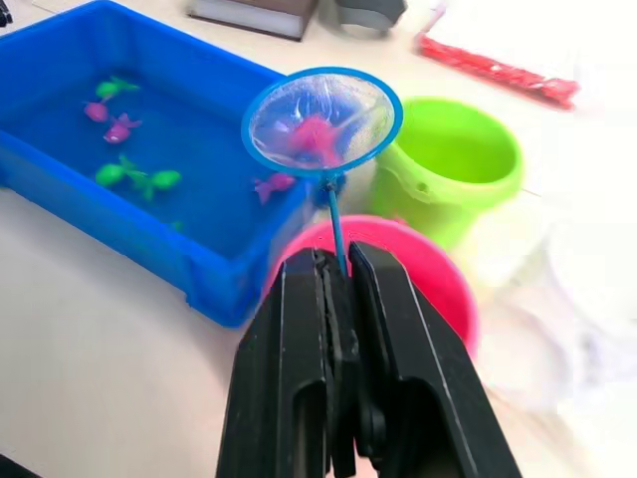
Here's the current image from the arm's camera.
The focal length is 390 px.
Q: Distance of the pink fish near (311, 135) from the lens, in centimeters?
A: 18.3 cm
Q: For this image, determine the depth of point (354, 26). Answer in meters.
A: 0.591 m
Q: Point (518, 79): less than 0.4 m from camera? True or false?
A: false
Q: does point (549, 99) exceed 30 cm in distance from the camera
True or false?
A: true
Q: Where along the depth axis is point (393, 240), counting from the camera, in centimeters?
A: 24.3 cm
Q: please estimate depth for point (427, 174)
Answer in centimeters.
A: 25.5 cm
